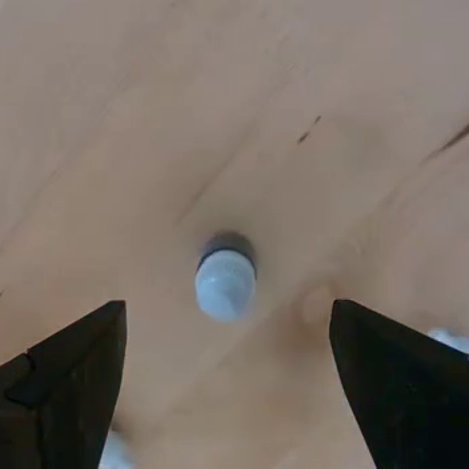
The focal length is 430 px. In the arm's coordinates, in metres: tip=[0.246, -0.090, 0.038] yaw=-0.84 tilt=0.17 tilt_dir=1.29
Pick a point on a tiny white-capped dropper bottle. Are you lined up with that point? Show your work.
Tiny white-capped dropper bottle: pixel (225, 279)
Spot straight below the gripper: (215, 302)
Error right in the picture ~ 0.003 m
Error up in the picture ~ 0.007 m
Picture right, in the arm's axes = (cos(yaw), sin(yaw)) = (cos(-0.84), sin(-0.84)) = (0.667, -0.745)
Picture up, in the arm's axes = (-sin(yaw), cos(yaw)) = (0.745, 0.667)
Move = error right * picture right + error up * picture up = 0.003 * (0.667, -0.745) + 0.007 * (0.745, 0.667) = (0.007, 0.002) m
Target = tip + move = (0.246, -0.090) + (0.007, 0.002) = (0.253, -0.088) m
Distance to move = sqrt(0.007**2 + 0.002**2) = 0.007 m
Lined up (within 0.02 m)? 0.007 < 0.02, so yes
